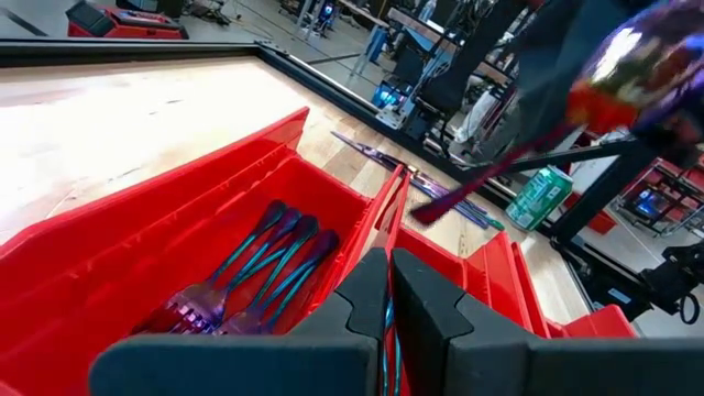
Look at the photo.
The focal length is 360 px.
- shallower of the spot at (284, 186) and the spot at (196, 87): the spot at (284, 186)
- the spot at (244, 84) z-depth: 0.61 m
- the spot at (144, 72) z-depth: 0.46 m
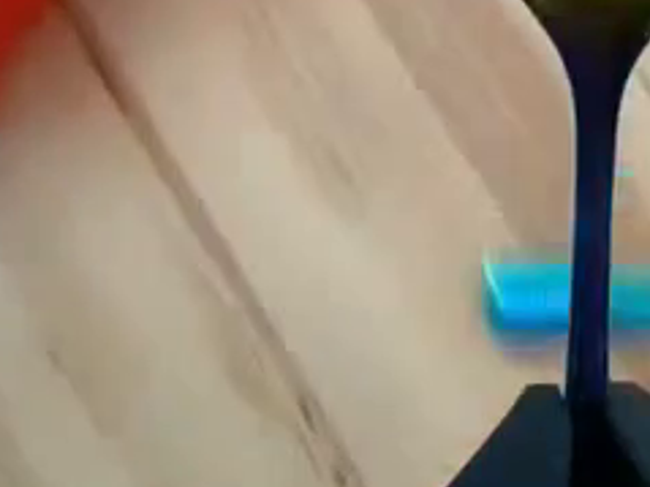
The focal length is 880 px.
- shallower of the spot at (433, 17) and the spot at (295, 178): the spot at (433, 17)
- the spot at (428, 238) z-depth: 0.21 m
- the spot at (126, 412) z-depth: 0.30 m
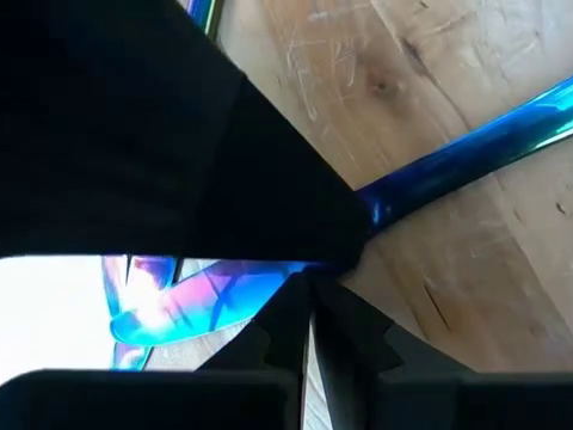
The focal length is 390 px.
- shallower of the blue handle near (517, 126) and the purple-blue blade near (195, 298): the blue handle
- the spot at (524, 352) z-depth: 0.07 m
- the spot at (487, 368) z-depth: 0.07 m
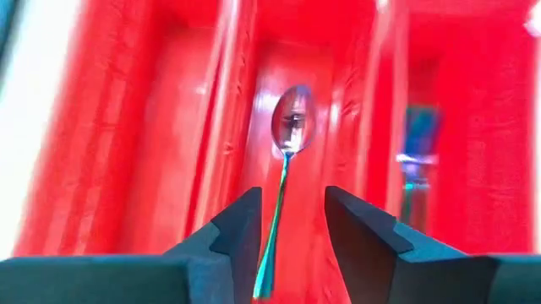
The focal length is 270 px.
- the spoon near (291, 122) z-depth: 0.26 m
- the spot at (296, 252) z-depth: 0.25 m
